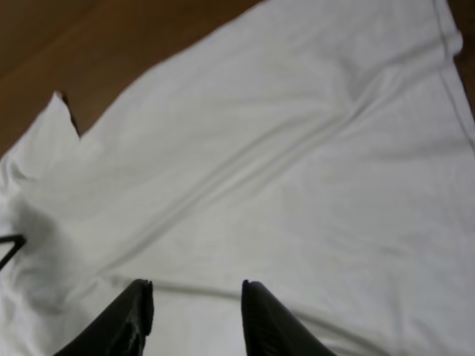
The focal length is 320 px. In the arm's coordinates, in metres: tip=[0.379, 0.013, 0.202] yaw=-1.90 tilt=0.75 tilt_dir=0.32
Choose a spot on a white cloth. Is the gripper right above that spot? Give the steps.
White cloth: pixel (277, 166)
Going straight down, the gripper lands at: (318, 248)
Gap right in the picture ≈ -0.033 m
Gap up in the picture ≈ 0.075 m
Picture right, in the arm's axes = (cos(yaw), sin(yaw)) = (cos(-1.90), sin(-1.90)) = (-0.323, -0.946)
Picture up, in the arm's axes = (-sin(yaw), cos(yaw)) = (0.946, -0.323)
Move = gap right × picture right + gap up × picture up = -0.033 × (-0.323, -0.946) + 0.075 × (0.946, -0.323) = (0.082, 0.007) m
Target = tip + move = (0.379, 0.013) + (0.082, 0.007) = (0.461, 0.020) m
Distance to move = √(0.082² + 0.007²) = 0.082 m
Lined up (within 0.02 m)? 0.082 ≥ 0.02, so no
